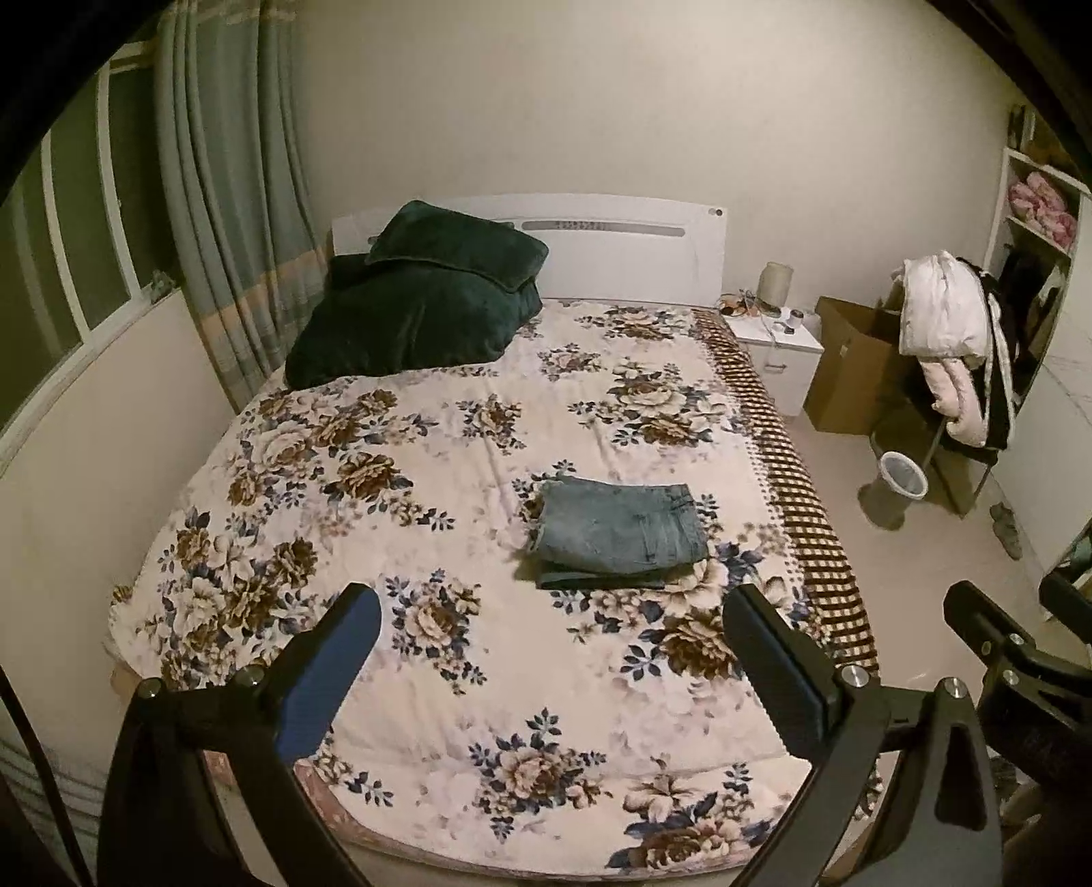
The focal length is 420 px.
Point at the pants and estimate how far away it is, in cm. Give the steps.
Location: (618, 533)
Edge pixels: (534, 529), (707, 544)
Size in pixels = √((707 - 534)² + (544 - 529)²) = 174 px
Physical size ≈ 32.1 cm
Depth = focal length × physical size / size in pixels = 420 × 32.1 / 174 = 77.5 cm
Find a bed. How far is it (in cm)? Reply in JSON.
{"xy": [478, 683], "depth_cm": 62.4}
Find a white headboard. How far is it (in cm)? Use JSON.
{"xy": [615, 239], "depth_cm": 159.2}
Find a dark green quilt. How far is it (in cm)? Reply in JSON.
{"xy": [424, 308], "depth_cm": 128.7}
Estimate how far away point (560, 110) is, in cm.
124.7
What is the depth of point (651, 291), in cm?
172.0
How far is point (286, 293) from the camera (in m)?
1.524
